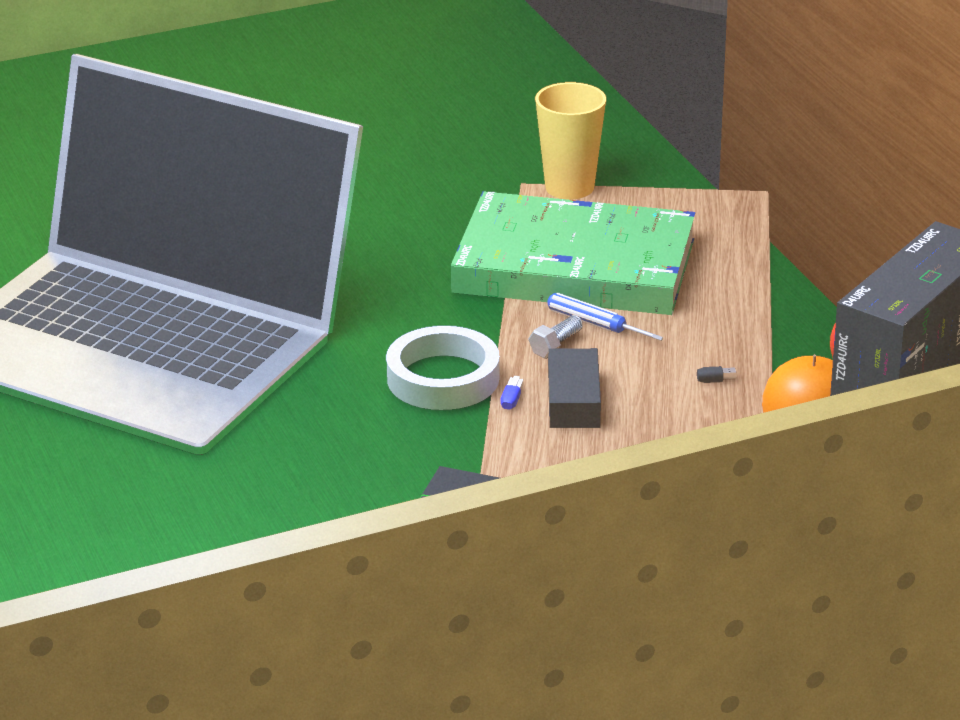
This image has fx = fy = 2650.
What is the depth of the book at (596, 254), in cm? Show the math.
Real size ≈ 21.4 cm
Endpoints: (461, 241), (686, 263)
Size in pixels = √((686 - 461)² + (263 - 241)²) = 226 px
Depth = focal length × real size / size in pixels = 2650 × 21.4 / 226 = 250.9 cm
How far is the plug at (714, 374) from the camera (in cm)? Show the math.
Real size ≈ 3.4 cm
Endpoints: (697, 374), (735, 374)
Size in pixels = 735 - 697 = 38 px
Depth = focal length × real size / size in pixels = 2650 × 3.4 / 38 = 237.1 cm
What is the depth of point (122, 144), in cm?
247.6
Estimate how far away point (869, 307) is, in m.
2.069
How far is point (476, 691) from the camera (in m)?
1.512
